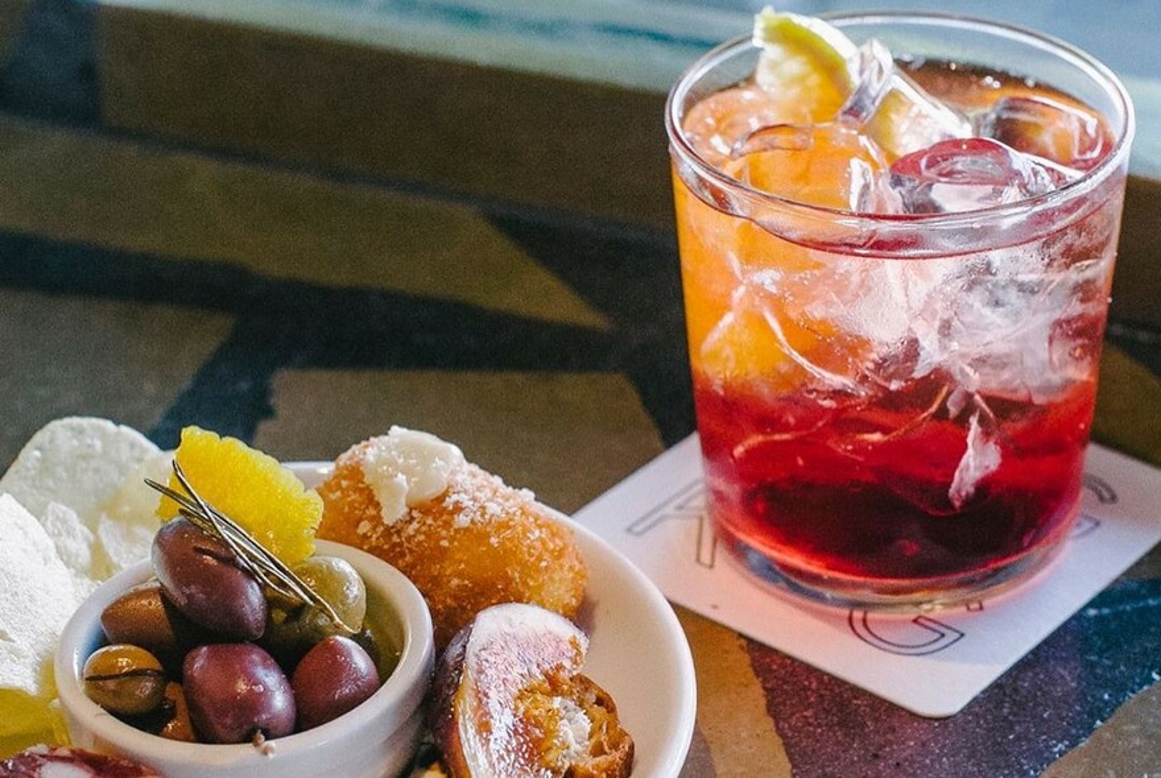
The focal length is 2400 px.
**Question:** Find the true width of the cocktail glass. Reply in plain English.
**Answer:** I'd estimate 8.0cm.

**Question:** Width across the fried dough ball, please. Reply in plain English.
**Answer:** Just about 3.4cm.

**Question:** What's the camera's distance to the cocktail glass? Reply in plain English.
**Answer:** Roughly 44.0cm.

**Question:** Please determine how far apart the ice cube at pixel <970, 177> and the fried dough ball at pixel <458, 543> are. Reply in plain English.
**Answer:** It's about 11.6cm.

